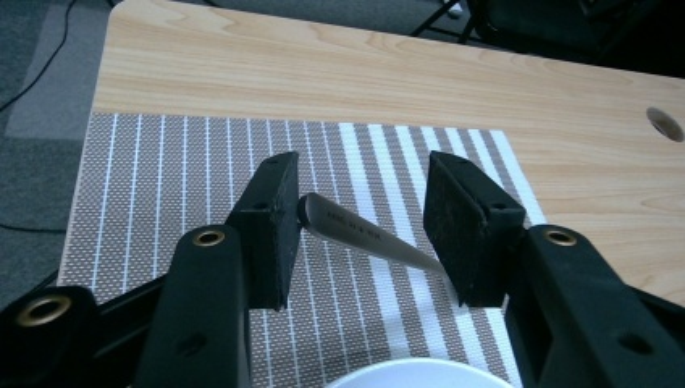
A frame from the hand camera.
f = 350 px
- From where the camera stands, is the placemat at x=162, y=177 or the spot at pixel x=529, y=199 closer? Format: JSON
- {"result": "placemat at x=162, y=177"}
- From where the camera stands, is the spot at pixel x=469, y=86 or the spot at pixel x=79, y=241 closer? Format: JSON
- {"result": "spot at pixel x=79, y=241"}
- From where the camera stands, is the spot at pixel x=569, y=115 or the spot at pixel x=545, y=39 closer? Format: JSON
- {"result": "spot at pixel x=569, y=115"}
